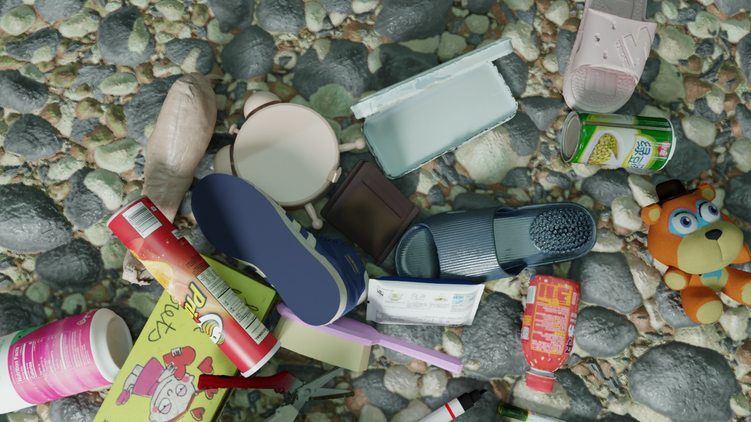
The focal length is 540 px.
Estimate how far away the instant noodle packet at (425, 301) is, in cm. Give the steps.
Opposite edges: (367, 298), (479, 304)
Real size across the view ≈ 13.6 cm
Apparent size = √((479 - 367)² + (304 - 298)²) = 112 px
Depth = focal length · real size / apparent size = 540 · 13.6 / 112 = 65.6 cm
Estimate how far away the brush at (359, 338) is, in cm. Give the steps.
Opposite edges: (276, 309), (461, 372)
Real size across the view ≈ 23.1 cm
Apparent size = √((461 - 276)² + (372 - 309)²) = 195 px
Depth = focal length · real size / apparent size = 540 · 23.1 / 195 = 64.0 cm
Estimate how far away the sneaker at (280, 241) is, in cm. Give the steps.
Opposite edges: (200, 179), (353, 308)
Real size across the view ≈ 24.0 cm
Apparent size = √((353 - 200)² + (308 - 179)²) = 200 px
Depth = focal length · real size / apparent size = 540 · 24.0 / 200 = 64.8 cm
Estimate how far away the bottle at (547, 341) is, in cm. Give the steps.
Opposite edges: (555, 277), (539, 391)
Real size across the view ≈ 14.2 cm
Apparent size = √((555 - 539)² + (391 - 277)²) = 115 px
Depth = focal length · real size / apparent size = 540 · 14.2 / 115 = 66.7 cm
